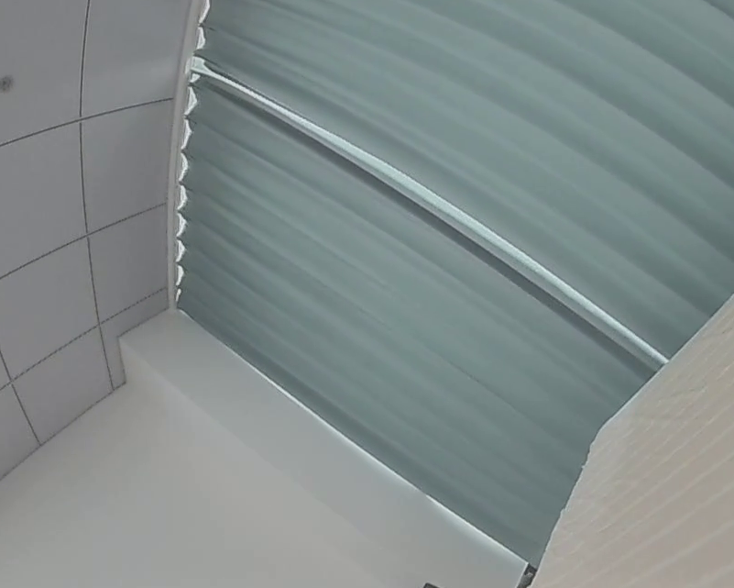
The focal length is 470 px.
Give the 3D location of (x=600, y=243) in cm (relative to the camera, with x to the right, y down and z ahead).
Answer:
(79.1, -21.0, 156.2)

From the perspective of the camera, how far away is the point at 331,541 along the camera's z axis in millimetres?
2520

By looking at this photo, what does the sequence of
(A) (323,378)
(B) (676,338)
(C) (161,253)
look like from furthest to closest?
1. (C) (161,253)
2. (A) (323,378)
3. (B) (676,338)

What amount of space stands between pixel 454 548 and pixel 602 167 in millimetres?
2103

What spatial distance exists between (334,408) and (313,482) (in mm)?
446

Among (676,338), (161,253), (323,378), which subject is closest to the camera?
(676,338)

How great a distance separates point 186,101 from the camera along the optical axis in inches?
100.12

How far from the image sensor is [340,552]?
8.241ft

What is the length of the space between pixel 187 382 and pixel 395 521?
4.947 feet

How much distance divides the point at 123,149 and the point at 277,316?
1177mm

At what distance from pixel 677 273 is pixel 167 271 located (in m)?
2.906

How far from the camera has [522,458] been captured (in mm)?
2114

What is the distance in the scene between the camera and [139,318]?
3141 millimetres

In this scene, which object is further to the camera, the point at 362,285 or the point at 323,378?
the point at 323,378

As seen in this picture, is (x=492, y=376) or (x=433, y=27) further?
(x=492, y=376)

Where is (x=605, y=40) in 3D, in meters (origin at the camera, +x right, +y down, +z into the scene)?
(0.665, -0.833, 1.348)

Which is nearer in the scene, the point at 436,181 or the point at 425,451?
the point at 436,181

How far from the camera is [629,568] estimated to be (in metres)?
0.592

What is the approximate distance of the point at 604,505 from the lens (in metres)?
0.913

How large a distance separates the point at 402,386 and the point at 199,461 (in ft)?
4.545

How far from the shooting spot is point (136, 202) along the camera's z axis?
2.681 meters

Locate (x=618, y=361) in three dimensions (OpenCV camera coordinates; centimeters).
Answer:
(95.5, 22.5, 165.4)

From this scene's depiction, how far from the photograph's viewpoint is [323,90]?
6.725ft
